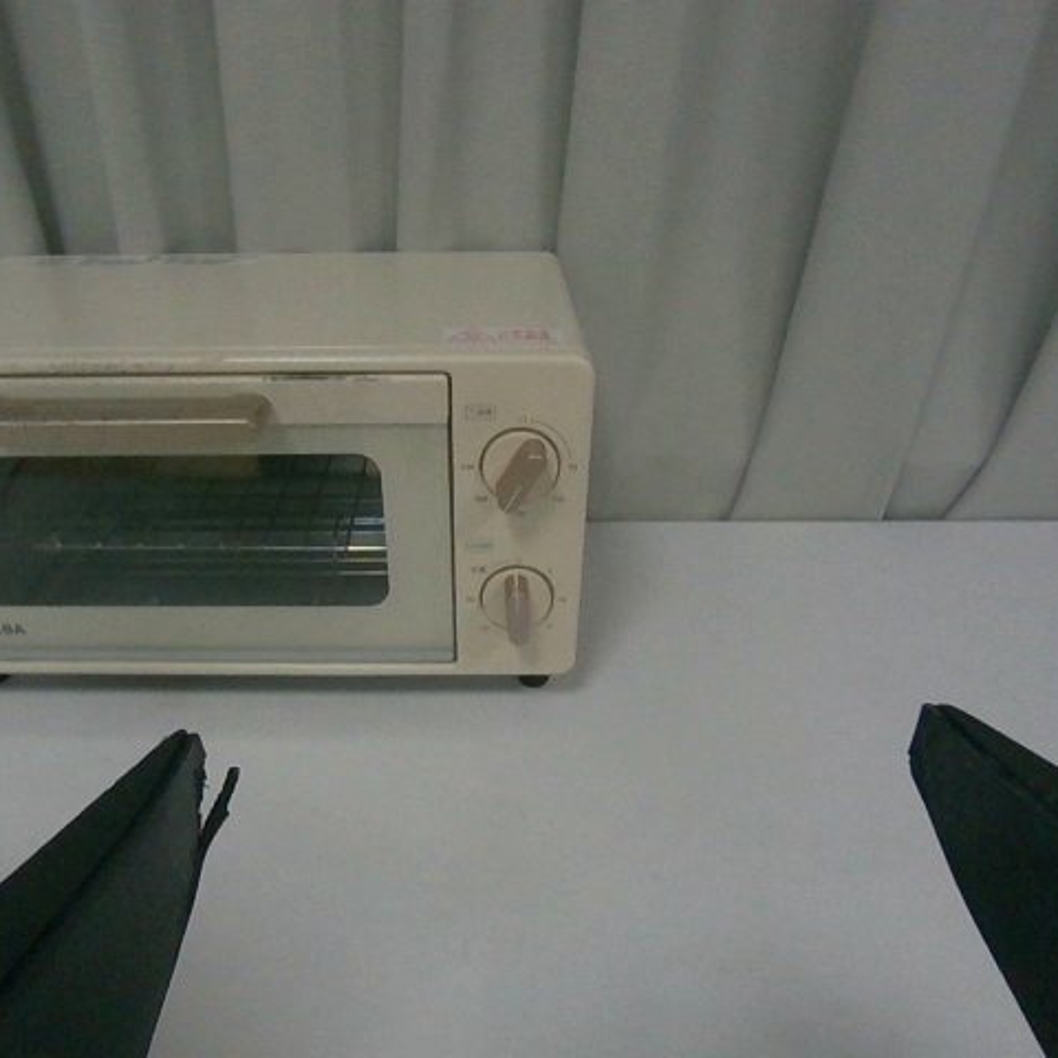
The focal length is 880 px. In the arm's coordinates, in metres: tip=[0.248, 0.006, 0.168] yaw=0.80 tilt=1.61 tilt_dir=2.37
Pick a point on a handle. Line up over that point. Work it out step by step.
Handle: at (82, 424)
Going straight down, the gripper lands: below the picture
Error right in the picture ~ -0.167 m
Error up in the picture ~ 0.270 m
Picture right, in the arm's axes = (cos(yaw), sin(yaw)) = (cos(0.80), sin(0.80)) = (0.697, 0.717)
Picture up, in the arm's axes = (-sin(yaw), cos(yaw)) = (-0.717, 0.697)
Move = error right * picture right + error up * picture up = -0.167 * (0.697, 0.717) + 0.270 * (-0.717, 0.697) = (-0.310, 0.068) m
Goal = tip + move = (0.248, 0.006) + (-0.310, 0.068) = (-0.062, 0.074) m
Length of the move = sqrt((-0.310)**2 + 0.068**2) = 0.317 m
Lined up before moving (within 0.02 m)? 0.317 >= 0.02, so no
